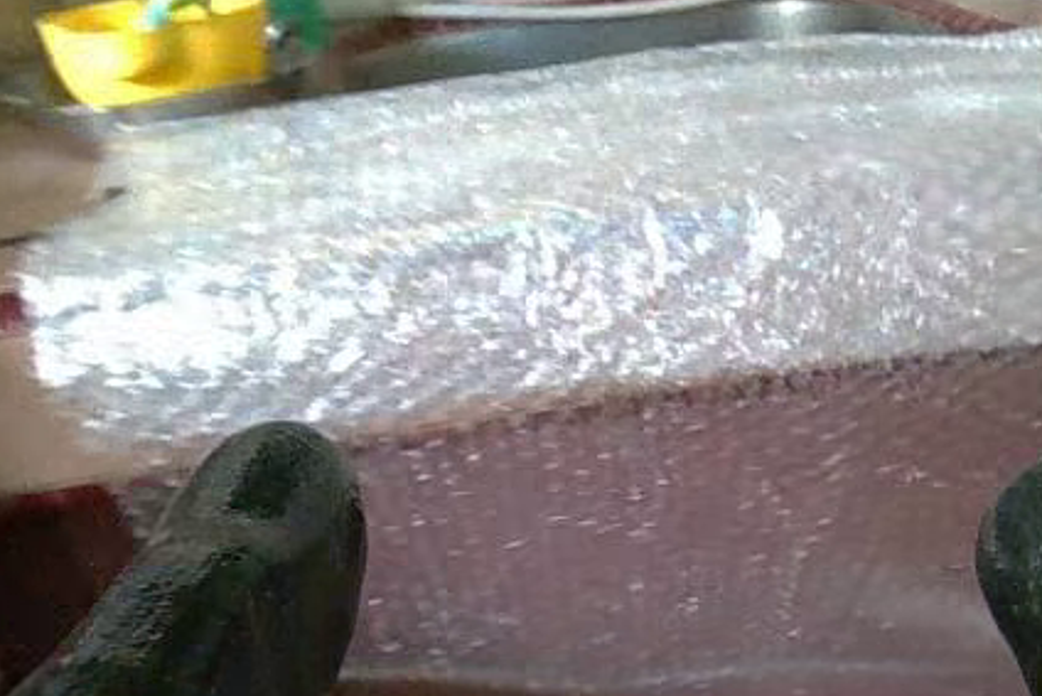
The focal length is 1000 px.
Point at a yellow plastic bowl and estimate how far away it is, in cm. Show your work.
Location: (109, 65)
Edges: (50, 62), (264, 32)
Span in pixels = √((264 - 50)² + (62 - 32)²) = 216 px
Real span ≈ 10.2 cm
Distance from the camera = focal length · real span / span in pixels = 1000 · 10.2 / 216 = 47.2 cm
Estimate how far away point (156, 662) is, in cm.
6.4
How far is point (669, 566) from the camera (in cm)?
44.2
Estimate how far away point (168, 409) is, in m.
0.342
